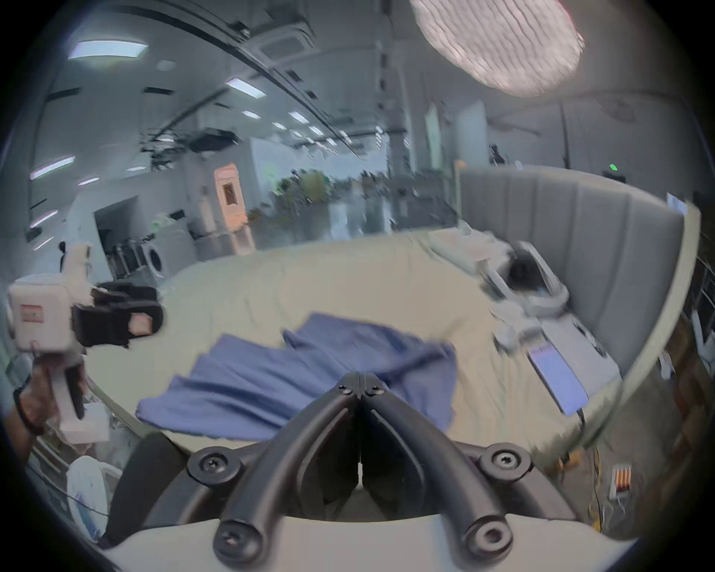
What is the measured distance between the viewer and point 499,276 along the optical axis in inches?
19.20

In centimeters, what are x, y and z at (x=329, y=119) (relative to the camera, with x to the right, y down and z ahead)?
(-95.9, -560.8, 565.2)

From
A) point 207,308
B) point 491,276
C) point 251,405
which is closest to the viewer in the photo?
point 251,405

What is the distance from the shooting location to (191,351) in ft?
1.458

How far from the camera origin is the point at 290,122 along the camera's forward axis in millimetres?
5551

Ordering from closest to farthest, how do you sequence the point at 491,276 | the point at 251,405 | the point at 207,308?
the point at 251,405 → the point at 491,276 → the point at 207,308

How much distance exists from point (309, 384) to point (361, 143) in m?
7.525

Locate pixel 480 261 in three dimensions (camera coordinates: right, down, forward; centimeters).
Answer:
(40.0, -7.9, 61.1)

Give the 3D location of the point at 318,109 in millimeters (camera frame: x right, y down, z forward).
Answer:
(-1326, -5953, 5448)

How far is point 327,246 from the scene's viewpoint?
108.2cm

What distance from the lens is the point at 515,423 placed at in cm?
21.7

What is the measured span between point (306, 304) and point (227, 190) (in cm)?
792.6

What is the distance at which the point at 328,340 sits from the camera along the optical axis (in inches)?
17.67

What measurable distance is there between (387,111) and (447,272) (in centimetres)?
761.0

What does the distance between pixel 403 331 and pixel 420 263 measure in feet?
1.230

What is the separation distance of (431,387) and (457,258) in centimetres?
51.3

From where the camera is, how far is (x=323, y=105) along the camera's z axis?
5390 millimetres

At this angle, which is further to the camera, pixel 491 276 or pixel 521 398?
pixel 491 276

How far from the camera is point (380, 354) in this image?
15.54 inches

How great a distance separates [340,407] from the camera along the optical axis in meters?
0.077

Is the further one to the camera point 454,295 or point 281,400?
point 454,295

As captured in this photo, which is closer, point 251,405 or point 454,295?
point 251,405

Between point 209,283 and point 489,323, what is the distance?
111.4 centimetres
